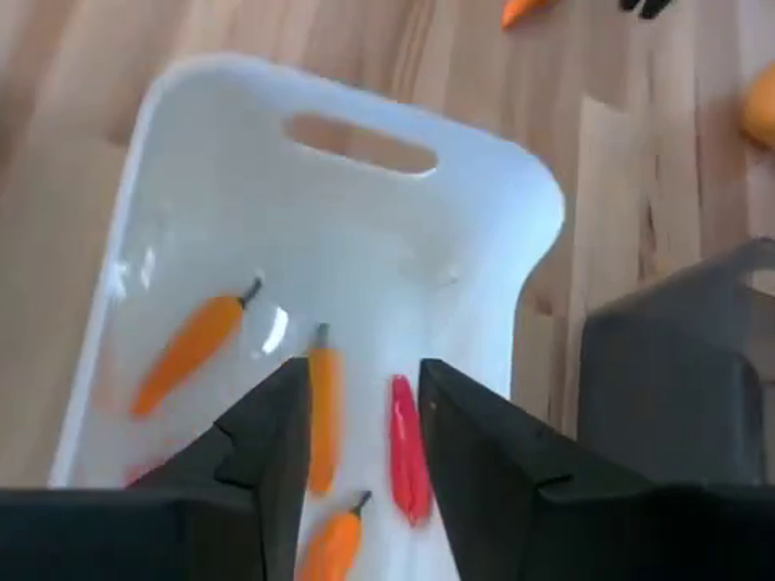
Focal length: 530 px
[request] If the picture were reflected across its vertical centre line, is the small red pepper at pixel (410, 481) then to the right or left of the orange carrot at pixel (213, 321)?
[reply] left
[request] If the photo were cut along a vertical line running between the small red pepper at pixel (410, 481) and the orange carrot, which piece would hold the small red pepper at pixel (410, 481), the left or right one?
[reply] right
